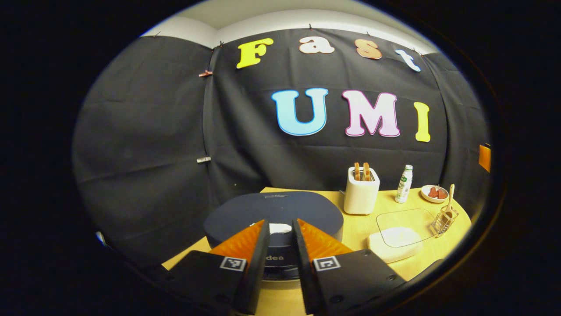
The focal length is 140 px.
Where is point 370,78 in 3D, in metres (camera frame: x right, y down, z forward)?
(0.541, -0.558, 0.569)

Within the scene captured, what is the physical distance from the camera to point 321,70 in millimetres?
651

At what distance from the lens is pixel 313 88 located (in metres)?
0.697

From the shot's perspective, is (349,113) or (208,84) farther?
(208,84)

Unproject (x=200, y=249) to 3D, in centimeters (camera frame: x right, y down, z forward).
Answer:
(-26.8, 33.8, 32.2)

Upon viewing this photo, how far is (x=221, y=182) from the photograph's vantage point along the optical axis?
94.5 centimetres

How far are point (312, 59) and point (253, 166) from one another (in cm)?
88.6

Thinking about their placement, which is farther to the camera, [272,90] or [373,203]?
[272,90]

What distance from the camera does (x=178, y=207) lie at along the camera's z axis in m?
0.638

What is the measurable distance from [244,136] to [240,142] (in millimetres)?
61

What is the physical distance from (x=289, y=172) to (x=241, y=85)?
2.360 feet

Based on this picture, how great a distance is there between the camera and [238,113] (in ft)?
2.681

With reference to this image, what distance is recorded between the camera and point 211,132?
88.3cm

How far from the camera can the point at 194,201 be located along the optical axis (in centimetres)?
76.4

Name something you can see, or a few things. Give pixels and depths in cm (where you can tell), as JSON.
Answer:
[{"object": "wire chopstick holder", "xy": [443, 222]}, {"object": "white toaster", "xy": [360, 192], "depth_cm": 44.4}, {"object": "small bottle", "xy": [404, 183]}, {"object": "dark rice cooker", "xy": [245, 214]}]

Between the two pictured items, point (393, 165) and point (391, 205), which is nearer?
point (391, 205)

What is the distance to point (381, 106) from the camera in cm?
59.5

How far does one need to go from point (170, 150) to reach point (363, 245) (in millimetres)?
1008
